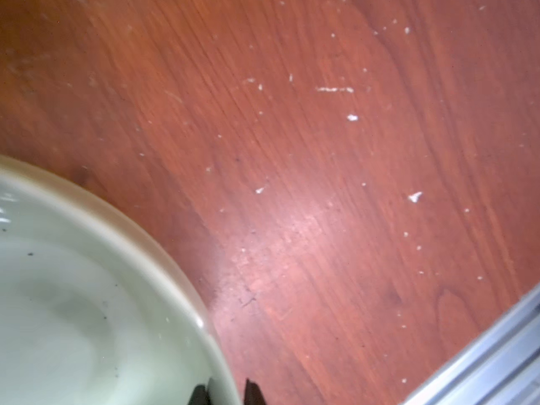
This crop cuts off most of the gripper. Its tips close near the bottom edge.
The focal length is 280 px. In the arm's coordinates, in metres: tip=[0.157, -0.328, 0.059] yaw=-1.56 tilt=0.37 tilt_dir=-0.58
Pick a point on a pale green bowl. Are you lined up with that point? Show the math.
Pale green bowl: pixel (5, 323)
Spot straight below the gripper: (225, 400)
Gap right in the picture ~ -0.081 m
Gap up in the picture ~ 0.015 m
Picture right, in the arm's axes = (cos(yaw), sin(yaw)) = (cos(-1.56), sin(-1.56)) = (0.011, -1.000)
Picture up, in the arm's axes = (-sin(yaw), cos(yaw)) = (1.000, 0.011)
Move = gap right * picture right + gap up * picture up = -0.081 * (0.011, -1.000) + 0.015 * (1.000, 0.011) = (0.014, 0.081) m
Goal = tip + move = (0.157, -0.328) + (0.014, 0.081) = (0.171, -0.247) m
Length of the move = sqrt(0.014**2 + 0.081**2) = 0.082 m
Lined up (within 0.02 m)? 0.082 >= 0.02, so no
